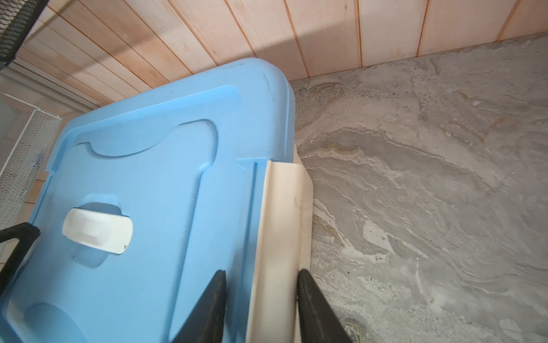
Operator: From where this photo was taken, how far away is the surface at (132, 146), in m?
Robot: Approx. 0.172 m
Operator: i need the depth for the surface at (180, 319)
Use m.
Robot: Approx. 0.102 m
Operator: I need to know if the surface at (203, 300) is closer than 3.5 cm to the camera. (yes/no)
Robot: No
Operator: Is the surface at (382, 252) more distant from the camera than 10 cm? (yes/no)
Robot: Yes
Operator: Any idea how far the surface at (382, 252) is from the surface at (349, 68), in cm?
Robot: Approx. 23.9 cm
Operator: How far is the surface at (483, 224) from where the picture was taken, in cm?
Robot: Approx. 20.1 cm
